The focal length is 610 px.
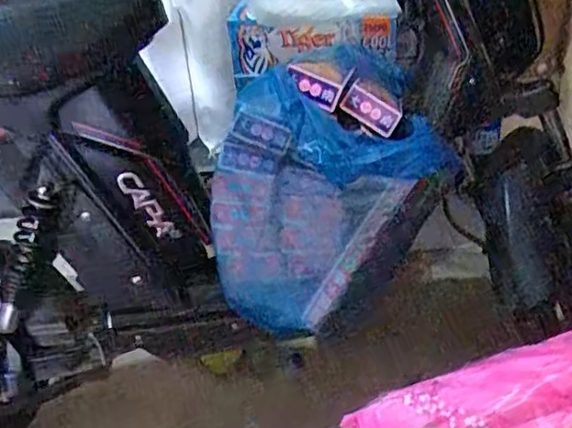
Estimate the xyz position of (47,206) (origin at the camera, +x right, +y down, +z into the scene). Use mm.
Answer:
(-331, -11, 865)

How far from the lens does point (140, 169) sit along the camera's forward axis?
0.87 metres

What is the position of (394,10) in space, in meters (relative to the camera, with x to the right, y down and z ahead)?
(0.219, -0.413, 1.196)

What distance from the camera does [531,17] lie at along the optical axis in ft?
3.10

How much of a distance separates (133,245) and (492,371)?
0.65 meters

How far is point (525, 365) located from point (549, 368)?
0.59 inches

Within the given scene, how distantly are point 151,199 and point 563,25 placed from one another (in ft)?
4.54

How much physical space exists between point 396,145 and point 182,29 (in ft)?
4.05

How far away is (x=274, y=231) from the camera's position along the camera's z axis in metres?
0.90

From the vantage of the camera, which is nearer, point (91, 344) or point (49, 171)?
point (49, 171)

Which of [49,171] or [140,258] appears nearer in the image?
[49,171]

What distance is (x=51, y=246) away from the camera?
35.70 inches

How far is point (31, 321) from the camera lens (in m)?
0.95

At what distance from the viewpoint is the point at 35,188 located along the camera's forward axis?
2.764 feet

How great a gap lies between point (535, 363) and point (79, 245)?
0.70 metres

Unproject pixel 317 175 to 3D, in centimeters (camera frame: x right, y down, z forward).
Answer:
(4.6, -5.6, 87.7)

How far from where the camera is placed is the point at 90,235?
90.7cm

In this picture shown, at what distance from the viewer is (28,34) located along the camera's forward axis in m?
0.74

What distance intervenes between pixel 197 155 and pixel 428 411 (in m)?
1.65

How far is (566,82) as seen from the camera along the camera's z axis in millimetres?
1683

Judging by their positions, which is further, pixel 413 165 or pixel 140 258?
pixel 140 258
